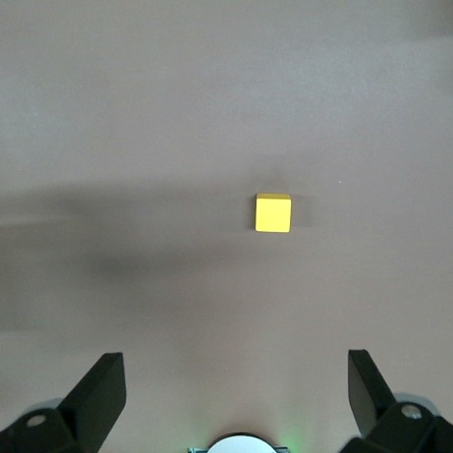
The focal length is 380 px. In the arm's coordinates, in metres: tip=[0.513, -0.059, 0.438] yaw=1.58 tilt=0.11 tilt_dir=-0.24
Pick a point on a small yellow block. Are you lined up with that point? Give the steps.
Small yellow block: at (271, 215)
Spot straight below the gripper: (259, 200)
Offset right in the picture ≈ 0.018 m
Offset up in the picture ≈ -0.021 m
Picture right, in the arm's axes = (cos(yaw), sin(yaw)) = (cos(1.58), sin(1.58)) = (-0.009, 1.000)
Picture up, in the arm's axes = (-sin(yaw), cos(yaw)) = (-1.000, -0.009)
Move = offset right × picture right + offset up × picture up = 0.018 × (-0.009, 1.000) + (-0.021) × (-1.000, -0.009) = (0.021, 0.018) m
New position = tip + move = (0.513, -0.059) + (0.021, 0.018) = (0.534, -0.041) m
Distance to move = √(0.021² + 0.018²) = 0.028 m
Lined up (within 0.02 m)? 0.028 ≥ 0.02, so no
